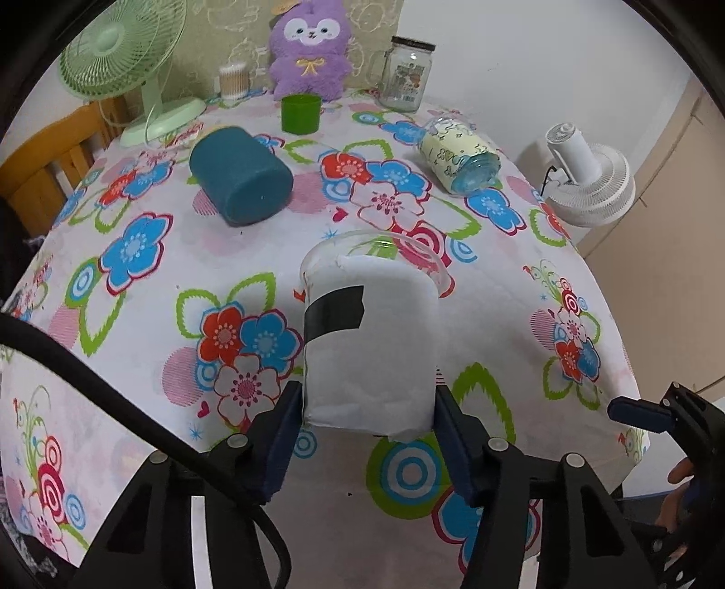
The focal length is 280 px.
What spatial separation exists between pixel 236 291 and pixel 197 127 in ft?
1.114

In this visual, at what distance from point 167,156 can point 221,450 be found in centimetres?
37.2

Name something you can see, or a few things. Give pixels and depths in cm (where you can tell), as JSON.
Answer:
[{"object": "paper-wrapped clear cup", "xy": [369, 338]}, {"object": "flowered tablecloth", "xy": [136, 281], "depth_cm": 16.5}]

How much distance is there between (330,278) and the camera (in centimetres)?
11.1

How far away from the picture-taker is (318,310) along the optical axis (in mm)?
106

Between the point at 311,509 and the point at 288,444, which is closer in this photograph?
the point at 288,444

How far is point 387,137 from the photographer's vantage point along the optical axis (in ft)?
1.023

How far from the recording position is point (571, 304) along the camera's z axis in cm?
22.1

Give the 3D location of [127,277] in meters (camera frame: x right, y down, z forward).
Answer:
(-0.195, -0.032, 0.165)

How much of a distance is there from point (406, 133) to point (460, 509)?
422 millimetres

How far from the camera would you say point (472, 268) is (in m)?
0.216

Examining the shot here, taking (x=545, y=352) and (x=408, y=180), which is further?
(x=408, y=180)

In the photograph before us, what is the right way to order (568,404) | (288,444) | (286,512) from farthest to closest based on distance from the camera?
(568,404) → (286,512) → (288,444)

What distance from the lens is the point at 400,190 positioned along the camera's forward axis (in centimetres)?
25.1

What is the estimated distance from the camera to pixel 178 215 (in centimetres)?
20.1

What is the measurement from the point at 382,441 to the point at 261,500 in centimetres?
9.5

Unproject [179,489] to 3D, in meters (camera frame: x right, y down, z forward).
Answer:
(-0.055, 0.052, 0.057)

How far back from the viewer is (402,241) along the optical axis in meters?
0.217
